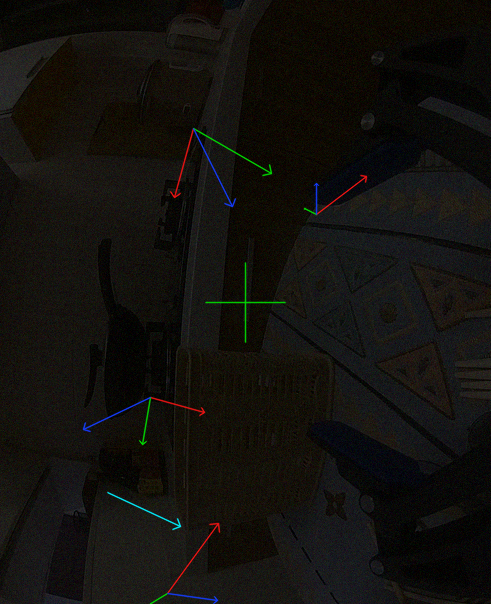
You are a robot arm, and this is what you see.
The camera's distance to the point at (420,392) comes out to 0.157m.
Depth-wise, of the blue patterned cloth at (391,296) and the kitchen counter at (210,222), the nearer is the blue patterned cloth.
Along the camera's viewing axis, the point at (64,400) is 0.806m out.
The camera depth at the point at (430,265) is 0.161m.
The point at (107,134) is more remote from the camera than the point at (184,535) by 0.497m.
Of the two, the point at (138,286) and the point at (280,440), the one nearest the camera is the point at (280,440).
